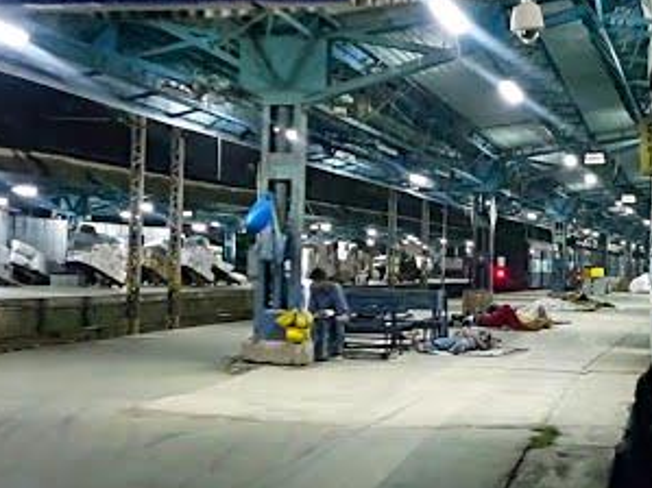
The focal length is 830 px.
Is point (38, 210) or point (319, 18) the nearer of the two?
point (319, 18)

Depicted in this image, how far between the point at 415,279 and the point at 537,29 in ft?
64.8

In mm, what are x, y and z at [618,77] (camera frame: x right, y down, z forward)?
(4429, -2528, 12218)

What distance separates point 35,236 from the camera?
22541 millimetres

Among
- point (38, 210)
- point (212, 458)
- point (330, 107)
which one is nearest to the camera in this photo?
point (212, 458)

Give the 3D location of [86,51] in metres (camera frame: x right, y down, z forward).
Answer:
(-3.00, -2.43, 10.48)

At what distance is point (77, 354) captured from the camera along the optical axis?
37.1 ft

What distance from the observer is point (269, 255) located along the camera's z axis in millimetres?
10126

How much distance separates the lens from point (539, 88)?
13.5 m

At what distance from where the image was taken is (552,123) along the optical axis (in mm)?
15388

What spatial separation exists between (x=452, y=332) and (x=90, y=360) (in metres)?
5.87

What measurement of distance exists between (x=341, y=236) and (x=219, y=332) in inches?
811

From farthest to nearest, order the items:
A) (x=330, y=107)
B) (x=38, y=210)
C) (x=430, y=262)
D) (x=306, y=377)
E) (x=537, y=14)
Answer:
(x=430, y=262)
(x=38, y=210)
(x=330, y=107)
(x=306, y=377)
(x=537, y=14)

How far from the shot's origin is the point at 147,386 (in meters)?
8.50

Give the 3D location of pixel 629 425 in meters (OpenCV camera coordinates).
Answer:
(2.54, 1.52, 6.85)

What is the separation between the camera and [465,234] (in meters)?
39.3

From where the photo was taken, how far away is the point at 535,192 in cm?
2825

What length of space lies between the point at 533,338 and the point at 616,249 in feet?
140

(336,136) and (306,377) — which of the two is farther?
(336,136)

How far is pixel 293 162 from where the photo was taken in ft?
33.8

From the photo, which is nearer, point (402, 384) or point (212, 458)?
point (212, 458)

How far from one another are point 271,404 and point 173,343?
5924 mm

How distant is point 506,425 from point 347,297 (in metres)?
5.39
